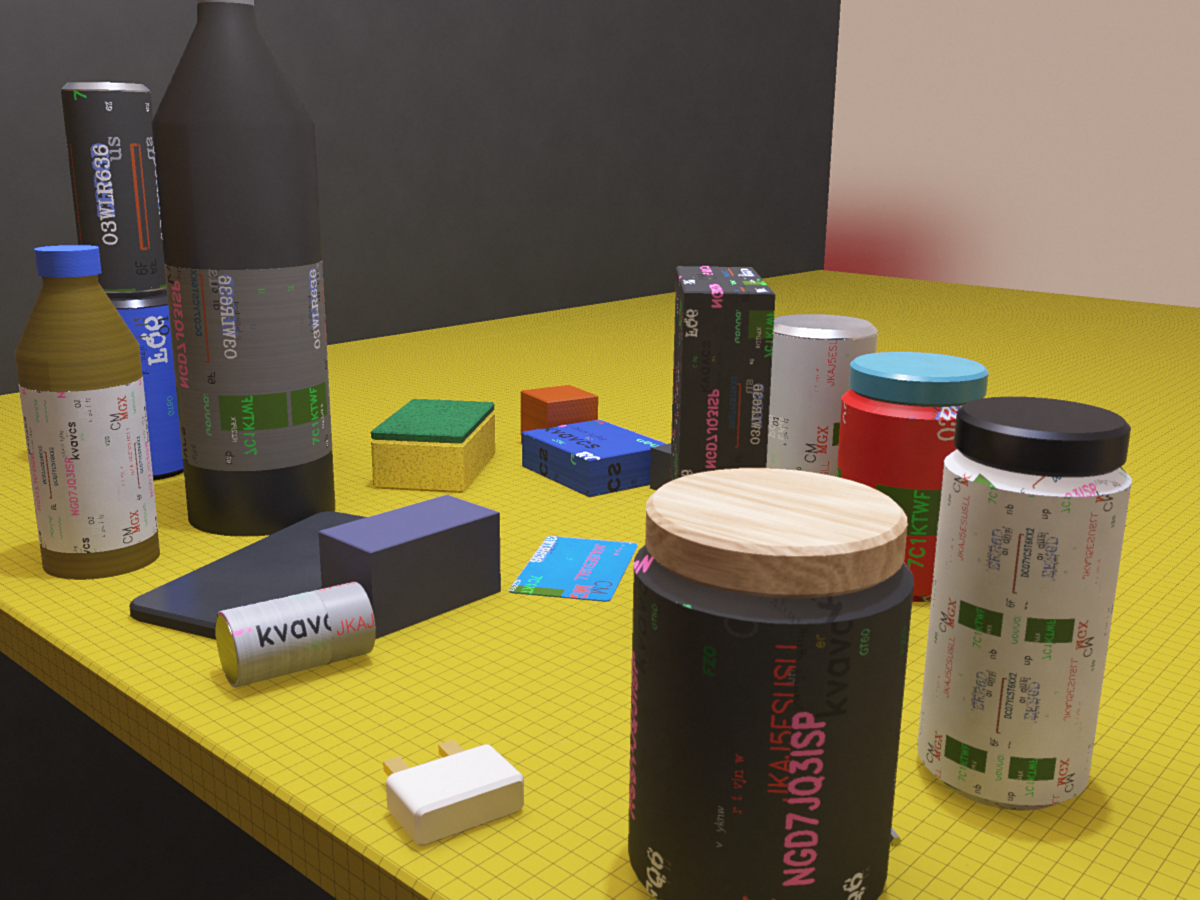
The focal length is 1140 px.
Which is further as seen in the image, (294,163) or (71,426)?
(294,163)

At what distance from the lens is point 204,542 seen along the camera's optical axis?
0.655 metres

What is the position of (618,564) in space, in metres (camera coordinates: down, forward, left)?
(0.063, 0.626, -0.010)

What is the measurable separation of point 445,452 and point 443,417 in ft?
0.155

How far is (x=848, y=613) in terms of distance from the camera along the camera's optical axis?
12.07 inches

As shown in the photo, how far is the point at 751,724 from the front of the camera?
31.2cm

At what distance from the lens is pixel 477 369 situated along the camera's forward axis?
3.722 ft

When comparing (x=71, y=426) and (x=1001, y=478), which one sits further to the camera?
(x=71, y=426)

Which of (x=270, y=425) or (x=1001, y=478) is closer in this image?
(x=1001, y=478)

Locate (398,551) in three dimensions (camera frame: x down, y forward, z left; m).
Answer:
(0.047, 0.532, 0.094)

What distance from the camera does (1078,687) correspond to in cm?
38.7

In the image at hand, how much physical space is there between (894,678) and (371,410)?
0.706m

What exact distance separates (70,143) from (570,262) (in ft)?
2.800

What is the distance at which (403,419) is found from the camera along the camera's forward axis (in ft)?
2.540

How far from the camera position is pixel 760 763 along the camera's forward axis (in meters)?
0.315

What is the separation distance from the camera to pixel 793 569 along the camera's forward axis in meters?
0.302

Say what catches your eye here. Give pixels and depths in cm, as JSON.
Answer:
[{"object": "sponge", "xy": [433, 445], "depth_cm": 74.1}, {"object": "bottle", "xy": [85, 424], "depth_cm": 57.9}]

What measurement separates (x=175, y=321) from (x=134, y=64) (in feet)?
1.690
